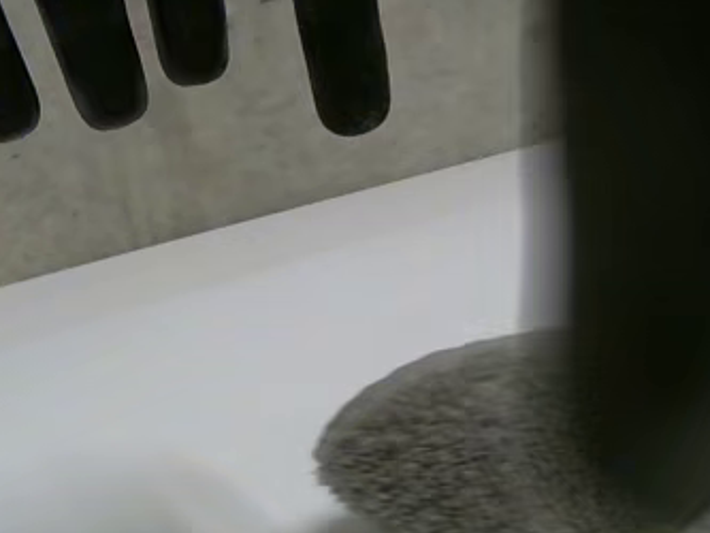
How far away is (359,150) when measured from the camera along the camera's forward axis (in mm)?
726

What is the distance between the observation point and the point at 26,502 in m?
0.304

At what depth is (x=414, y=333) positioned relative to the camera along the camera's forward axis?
40.6cm

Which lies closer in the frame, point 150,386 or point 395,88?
point 150,386

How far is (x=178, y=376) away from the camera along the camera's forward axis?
1.280ft

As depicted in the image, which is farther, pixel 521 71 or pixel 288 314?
pixel 521 71

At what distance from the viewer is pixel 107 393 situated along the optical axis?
0.383 m

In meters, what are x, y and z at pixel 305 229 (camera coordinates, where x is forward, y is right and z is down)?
(0.627, -0.037, -0.028)

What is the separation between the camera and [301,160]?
698 millimetres

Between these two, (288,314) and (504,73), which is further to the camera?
(504,73)

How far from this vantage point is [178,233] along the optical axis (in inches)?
25.62

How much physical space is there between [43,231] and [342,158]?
25.3 cm

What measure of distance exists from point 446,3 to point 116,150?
0.324 metres

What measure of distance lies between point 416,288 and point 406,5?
0.354 meters

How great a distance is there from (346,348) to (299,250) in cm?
18.4

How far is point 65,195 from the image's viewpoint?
0.602 metres

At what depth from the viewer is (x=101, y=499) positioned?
0.299 meters

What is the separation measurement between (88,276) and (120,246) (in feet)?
0.165

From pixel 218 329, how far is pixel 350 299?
74mm

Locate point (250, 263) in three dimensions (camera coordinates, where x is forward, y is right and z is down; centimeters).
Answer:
(55.6, -7.0, -0.2)

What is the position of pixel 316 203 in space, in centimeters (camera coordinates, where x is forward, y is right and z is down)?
(70.5, -3.3, -5.3)
